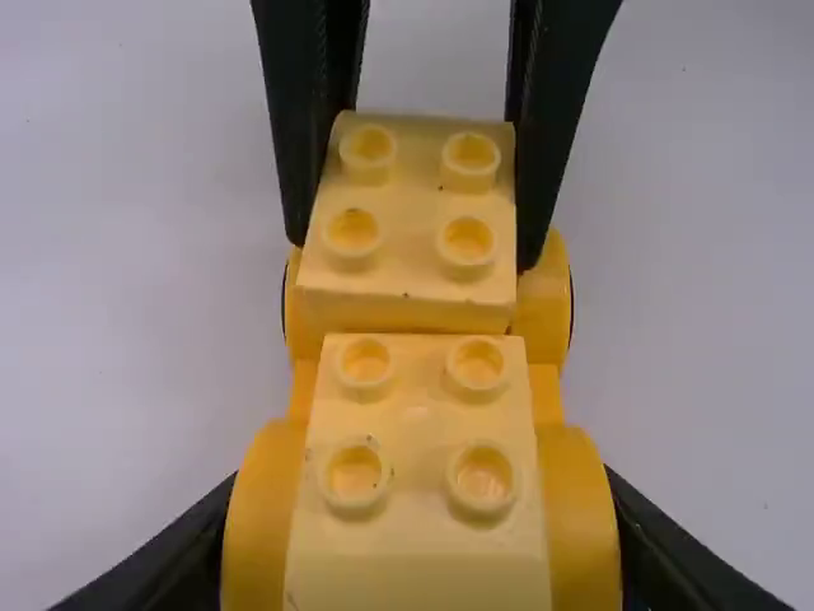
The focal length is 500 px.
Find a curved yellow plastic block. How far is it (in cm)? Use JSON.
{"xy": [541, 321], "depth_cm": 9.3}
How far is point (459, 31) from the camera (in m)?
0.218
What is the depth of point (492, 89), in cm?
19.1
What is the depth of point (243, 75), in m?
0.198
